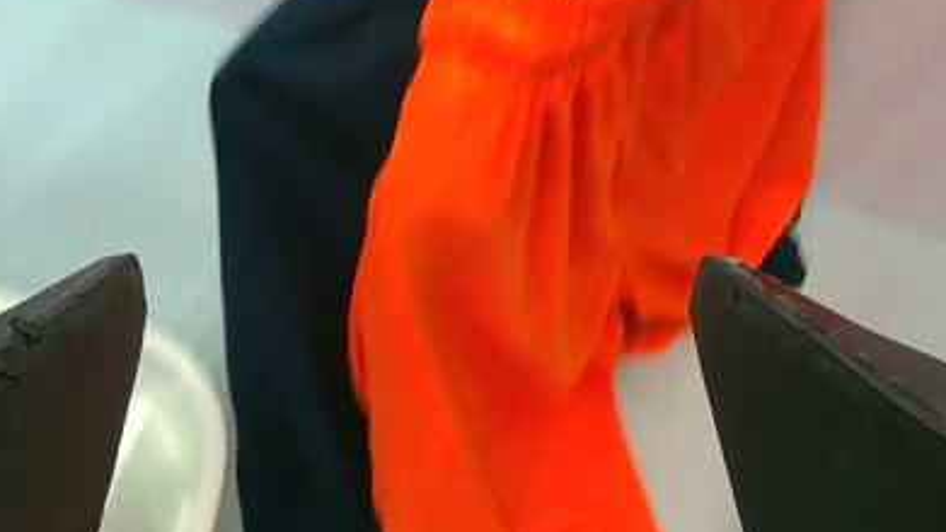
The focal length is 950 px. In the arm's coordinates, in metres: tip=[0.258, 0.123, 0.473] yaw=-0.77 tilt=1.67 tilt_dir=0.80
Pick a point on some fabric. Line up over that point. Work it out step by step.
Fabric: pixel (610, 122)
Spot straight below the gripper: below the picture
Gap right in the picture ≈ 0.078 m
Gap up in the picture ≈ 0.184 m
Picture right, in the arm's axes = (cos(yaw), sin(yaw)) = (cos(-0.77), sin(-0.77)) = (0.718, -0.696)
Picture up, in the arm's axes = (-sin(yaw), cos(yaw)) = (0.696, 0.718)
Move = gap right · picture right + gap up · picture up = 0.078 · (0.718, -0.696) + 0.184 · (0.696, 0.718) = (0.184, 0.078) m
New position = tip + move = (0.258, 0.123) + (0.184, 0.078) = (0.442, 0.201) m
Length of the move = √(0.184² + 0.078²) = 0.200 m
Lined up before moving (within 0.02 m)? 0.200 ≥ 0.02, so no
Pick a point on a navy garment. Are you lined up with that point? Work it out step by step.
Navy garment: pixel (308, 93)
Spot straight below the gripper: below the picture
Gap right in the picture ≈ -0.046 m
Gap up in the picture ≈ 0.202 m
Picture right, in the arm's axes = (cos(yaw), sin(yaw)) = (cos(-0.77), sin(-0.77)) = (0.718, -0.696)
Picture up, in the arm's axes = (-sin(yaw), cos(yaw)) = (0.696, 0.718)
Move = gap right · picture right + gap up · picture up = -0.046 · (0.718, -0.696) + 0.202 · (0.696, 0.718) = (0.108, 0.177) m
New position = tip + move = (0.258, 0.123) + (0.108, 0.177) = (0.366, 0.300) m
Length of the move = √(0.108² + 0.177²) = 0.207 m
Lined up (within 0.02 m)? 0.207 ≥ 0.02, so no
